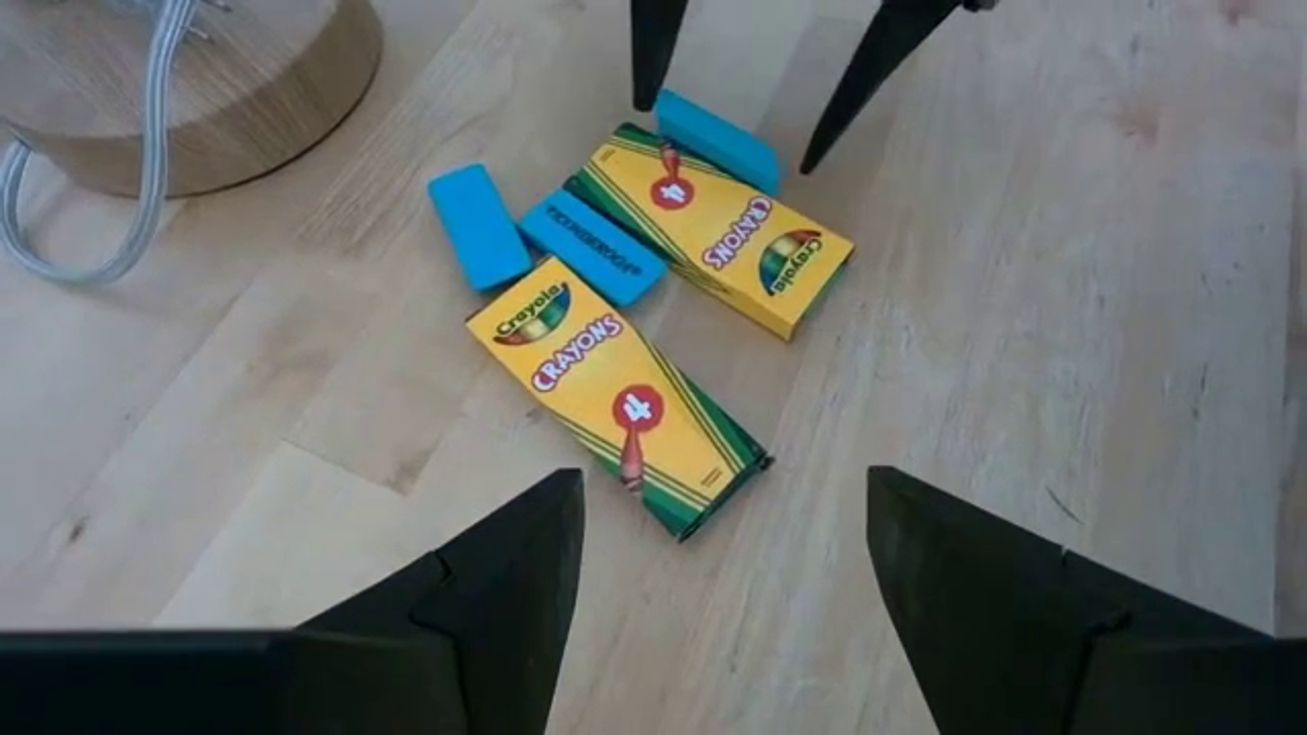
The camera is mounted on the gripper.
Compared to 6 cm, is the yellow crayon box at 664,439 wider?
no
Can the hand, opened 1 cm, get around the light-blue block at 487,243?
no
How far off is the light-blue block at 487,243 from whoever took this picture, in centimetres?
22.4 cm
